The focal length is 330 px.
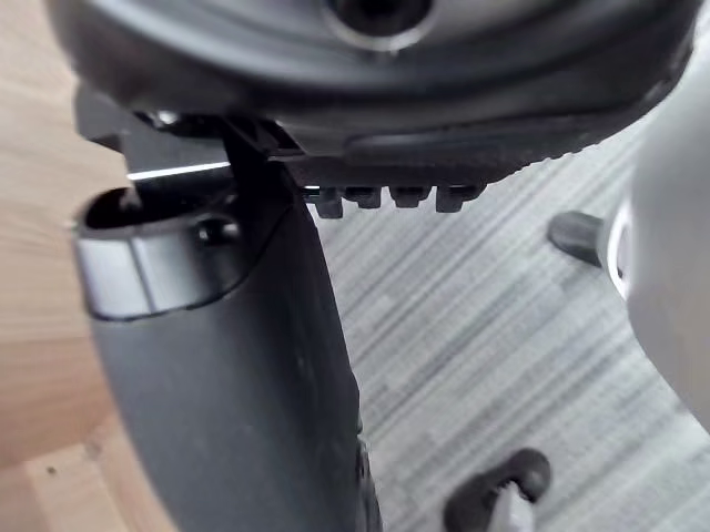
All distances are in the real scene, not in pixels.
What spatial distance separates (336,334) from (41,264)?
43.8 cm

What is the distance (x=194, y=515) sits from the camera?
0.172 ft

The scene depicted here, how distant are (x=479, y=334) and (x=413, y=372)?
0.437 ft

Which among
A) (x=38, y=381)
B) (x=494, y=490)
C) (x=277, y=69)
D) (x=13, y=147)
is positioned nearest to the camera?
(x=277, y=69)

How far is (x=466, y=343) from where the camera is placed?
1.862 ft

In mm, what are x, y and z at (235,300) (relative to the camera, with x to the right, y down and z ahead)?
(-18, 4, 47)

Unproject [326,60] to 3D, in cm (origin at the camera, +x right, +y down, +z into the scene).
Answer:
(-0.4, -2.5, 4.0)

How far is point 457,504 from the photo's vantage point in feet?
1.80

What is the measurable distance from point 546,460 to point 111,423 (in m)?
0.73

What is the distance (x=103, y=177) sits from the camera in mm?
346

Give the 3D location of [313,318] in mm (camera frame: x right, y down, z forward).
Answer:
(-9, 8, 59)

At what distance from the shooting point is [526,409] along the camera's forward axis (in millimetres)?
532

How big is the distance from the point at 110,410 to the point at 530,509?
71.6 cm

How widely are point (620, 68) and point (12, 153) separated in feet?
1.34

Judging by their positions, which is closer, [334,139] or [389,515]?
[334,139]

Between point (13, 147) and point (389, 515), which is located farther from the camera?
point (389, 515)

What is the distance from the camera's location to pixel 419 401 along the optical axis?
0.58 meters

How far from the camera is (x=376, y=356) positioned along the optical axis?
2.019 ft

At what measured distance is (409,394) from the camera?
59.1 cm

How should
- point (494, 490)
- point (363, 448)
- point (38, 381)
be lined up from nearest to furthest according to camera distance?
point (363, 448), point (38, 381), point (494, 490)

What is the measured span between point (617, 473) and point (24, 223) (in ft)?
2.60

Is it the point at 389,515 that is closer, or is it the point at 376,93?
the point at 376,93

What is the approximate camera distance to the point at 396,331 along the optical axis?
23.89 inches
